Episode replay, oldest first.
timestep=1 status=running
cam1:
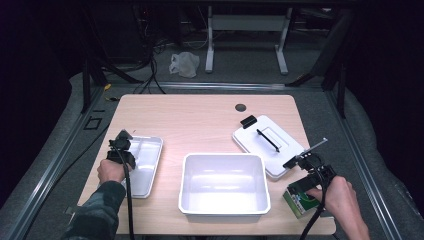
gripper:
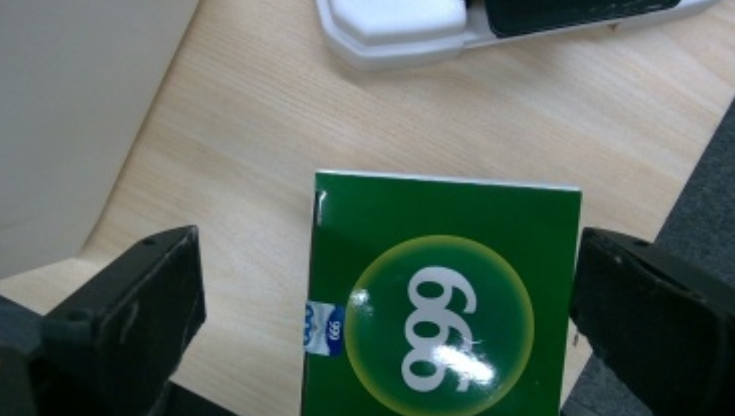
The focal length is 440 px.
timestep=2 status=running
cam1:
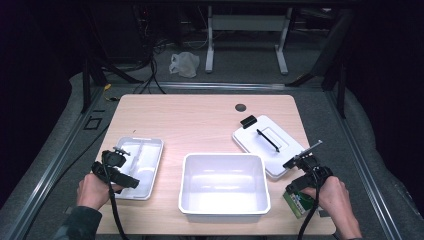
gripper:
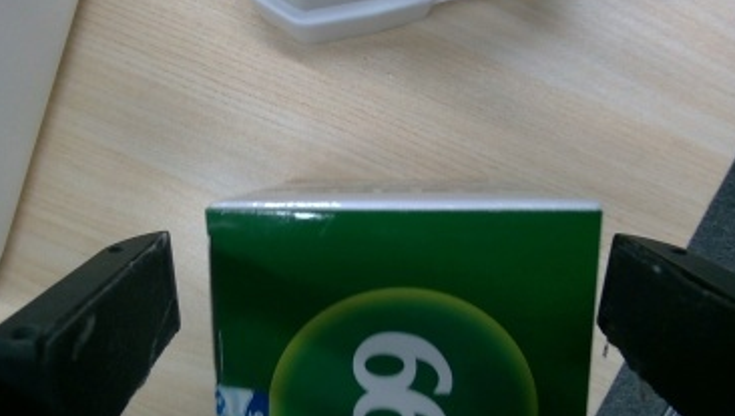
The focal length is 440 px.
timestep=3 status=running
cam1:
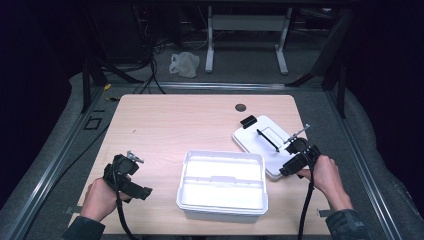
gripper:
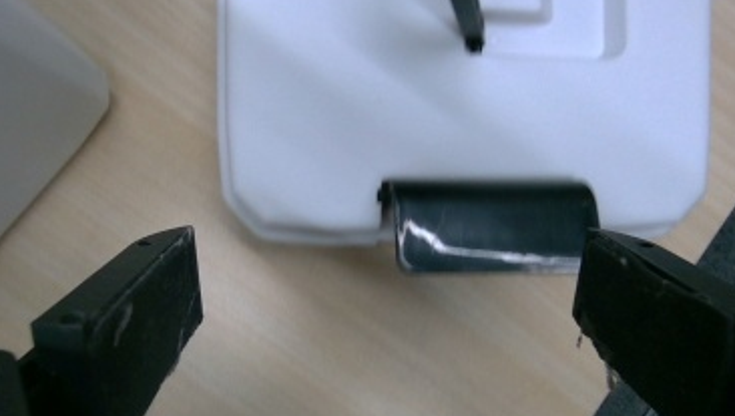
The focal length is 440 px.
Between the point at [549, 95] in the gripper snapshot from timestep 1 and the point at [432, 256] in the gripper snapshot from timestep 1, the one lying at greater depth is the point at [549, 95] in the gripper snapshot from timestep 1.
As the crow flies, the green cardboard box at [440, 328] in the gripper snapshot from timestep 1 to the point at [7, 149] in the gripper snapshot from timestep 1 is 142 mm.
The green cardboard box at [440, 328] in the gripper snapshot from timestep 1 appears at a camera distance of 125 mm.
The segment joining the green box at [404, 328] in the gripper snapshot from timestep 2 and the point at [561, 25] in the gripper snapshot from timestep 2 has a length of 125 mm.
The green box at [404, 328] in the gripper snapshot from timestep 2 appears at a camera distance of 85 mm.
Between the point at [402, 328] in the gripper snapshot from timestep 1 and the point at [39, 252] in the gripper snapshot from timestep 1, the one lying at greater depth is the point at [39, 252] in the gripper snapshot from timestep 1.
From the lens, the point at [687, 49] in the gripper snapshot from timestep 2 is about 154 mm away.
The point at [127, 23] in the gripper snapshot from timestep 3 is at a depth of 168 mm.
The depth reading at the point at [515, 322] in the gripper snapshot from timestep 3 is 182 mm.
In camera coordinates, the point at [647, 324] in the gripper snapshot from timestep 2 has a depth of 78 mm.
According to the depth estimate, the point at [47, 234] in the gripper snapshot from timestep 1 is 168 mm from the camera.
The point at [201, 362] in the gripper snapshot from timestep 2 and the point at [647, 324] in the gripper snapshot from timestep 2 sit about 151 mm from each other.
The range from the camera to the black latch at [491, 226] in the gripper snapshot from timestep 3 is 139 mm.
